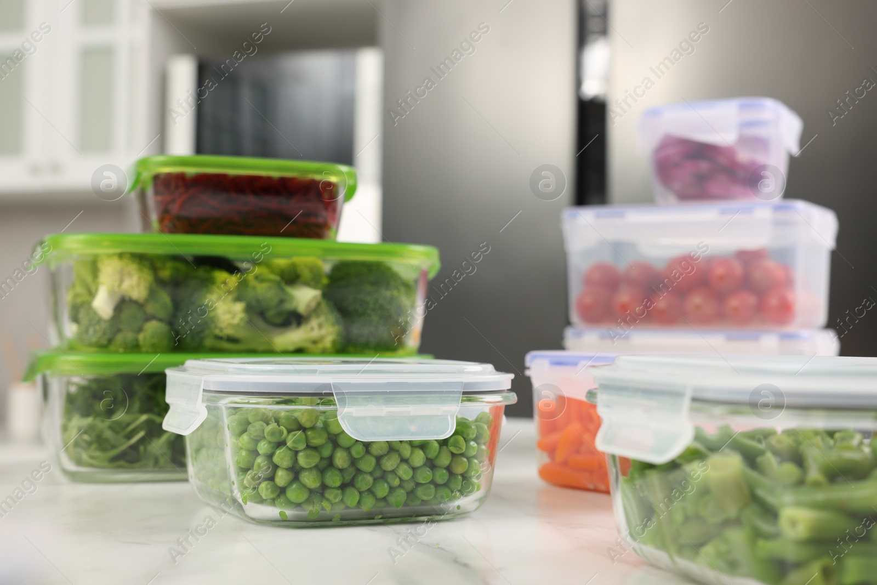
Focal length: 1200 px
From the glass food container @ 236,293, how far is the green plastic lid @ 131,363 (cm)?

6.8 centimeters

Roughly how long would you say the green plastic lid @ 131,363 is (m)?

0.218 meters

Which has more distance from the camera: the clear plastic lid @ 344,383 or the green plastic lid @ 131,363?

the green plastic lid

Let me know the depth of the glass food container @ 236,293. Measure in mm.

666 millimeters

